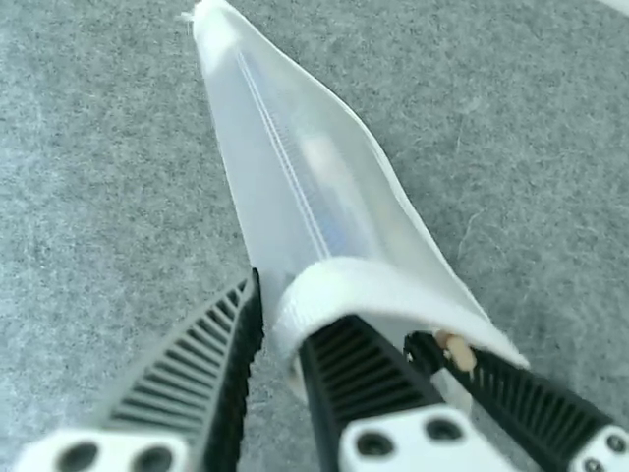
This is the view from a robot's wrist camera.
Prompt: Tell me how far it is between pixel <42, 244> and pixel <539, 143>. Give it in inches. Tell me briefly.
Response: The distance separating pixel <42, 244> and pixel <539, 143> is roughly 12.3 inches.

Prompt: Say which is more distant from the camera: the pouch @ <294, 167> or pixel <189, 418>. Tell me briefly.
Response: Of the pouch @ <294, 167> and pixel <189, 418>, the one with the larger depth is the pouch @ <294, 167>.

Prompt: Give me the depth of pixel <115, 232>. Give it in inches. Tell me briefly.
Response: Pixel <115, 232> is at a depth of 9.9 inches.

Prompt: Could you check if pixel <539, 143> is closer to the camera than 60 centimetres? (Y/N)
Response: Y

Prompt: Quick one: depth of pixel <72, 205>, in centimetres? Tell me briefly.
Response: From the viewpoint of this photo, pixel <72, 205> is 25.1 centimetres away.

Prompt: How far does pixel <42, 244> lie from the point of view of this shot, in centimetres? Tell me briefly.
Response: The estimated depth of pixel <42, 244> from the camera is 24.5 centimetres.

